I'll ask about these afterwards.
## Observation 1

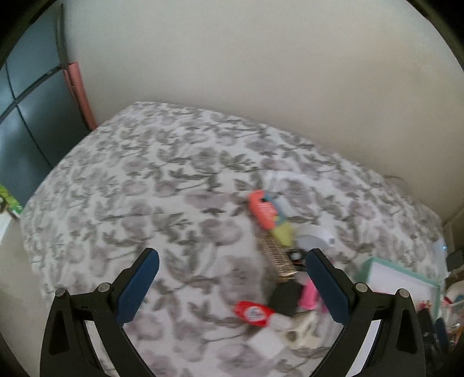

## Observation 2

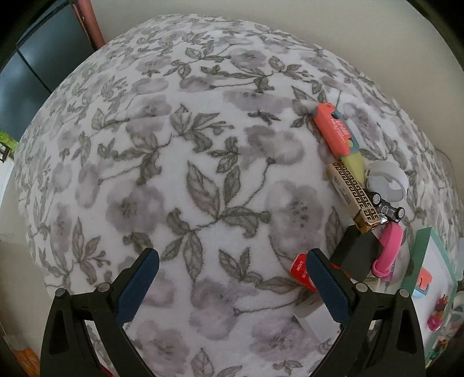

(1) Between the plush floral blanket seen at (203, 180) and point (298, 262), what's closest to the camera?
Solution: For the plush floral blanket seen at (203, 180) versus point (298, 262), closer to the camera is point (298, 262).
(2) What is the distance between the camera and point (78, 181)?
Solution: The picture puts point (78, 181) at a depth of 17.0 centimetres.
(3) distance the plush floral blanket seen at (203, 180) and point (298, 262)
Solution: The real-world distance between the plush floral blanket seen at (203, 180) and point (298, 262) is approximately 11.5 centimetres.
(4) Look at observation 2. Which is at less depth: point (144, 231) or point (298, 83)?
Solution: Checking point (144, 231) against point (298, 83), the one with less depth is point (144, 231).
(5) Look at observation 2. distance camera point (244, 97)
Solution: The depth at point (244, 97) is 18.0 centimetres.
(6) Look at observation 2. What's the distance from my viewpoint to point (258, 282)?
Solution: The distance between the lens and point (258, 282) is 14.6 centimetres.
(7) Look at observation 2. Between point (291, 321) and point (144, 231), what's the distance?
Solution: The 3D distance between point (291, 321) and point (144, 231) comes to 16.7 centimetres.
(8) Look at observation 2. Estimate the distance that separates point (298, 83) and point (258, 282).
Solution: The distance separating point (298, 83) and point (258, 282) is roughly 26.1 centimetres.
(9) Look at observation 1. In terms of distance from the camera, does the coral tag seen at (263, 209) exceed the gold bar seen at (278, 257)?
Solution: Yes
